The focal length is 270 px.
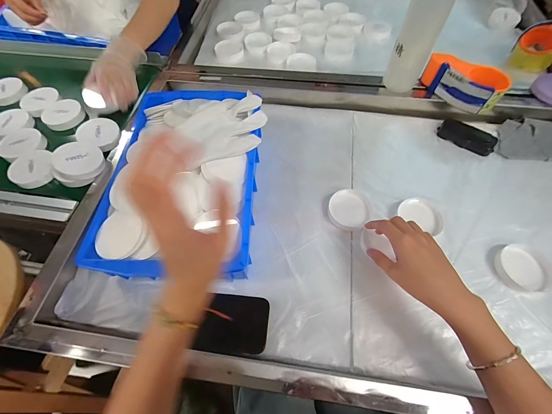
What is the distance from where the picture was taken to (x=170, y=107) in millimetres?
490

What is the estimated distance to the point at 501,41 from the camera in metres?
0.76

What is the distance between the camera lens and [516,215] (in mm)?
464

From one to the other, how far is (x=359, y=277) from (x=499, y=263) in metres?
0.22

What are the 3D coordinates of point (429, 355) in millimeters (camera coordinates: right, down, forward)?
(215, 208, 375)

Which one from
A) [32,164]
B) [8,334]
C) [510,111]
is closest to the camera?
[8,334]

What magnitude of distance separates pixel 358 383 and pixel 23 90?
0.91m

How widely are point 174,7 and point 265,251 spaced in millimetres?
693

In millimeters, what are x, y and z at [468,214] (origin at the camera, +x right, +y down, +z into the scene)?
(350, 14, 486)

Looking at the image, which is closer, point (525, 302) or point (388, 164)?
point (525, 302)

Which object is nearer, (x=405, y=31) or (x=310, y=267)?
(x=310, y=267)

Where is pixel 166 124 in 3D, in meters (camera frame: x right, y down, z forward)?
(-0.190, -0.142, 0.462)

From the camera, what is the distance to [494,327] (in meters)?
0.30

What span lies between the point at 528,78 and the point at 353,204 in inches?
21.67

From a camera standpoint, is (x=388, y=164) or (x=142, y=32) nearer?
(x=388, y=164)

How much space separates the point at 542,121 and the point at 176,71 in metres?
0.82

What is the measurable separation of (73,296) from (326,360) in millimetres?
384

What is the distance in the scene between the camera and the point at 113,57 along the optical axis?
1.923 ft

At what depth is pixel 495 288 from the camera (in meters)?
0.42

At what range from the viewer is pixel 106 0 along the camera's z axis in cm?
73.1

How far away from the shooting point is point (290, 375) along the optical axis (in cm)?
32.8

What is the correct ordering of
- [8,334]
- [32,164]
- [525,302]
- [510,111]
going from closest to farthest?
1. [8,334]
2. [525,302]
3. [32,164]
4. [510,111]

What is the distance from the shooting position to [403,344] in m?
0.38
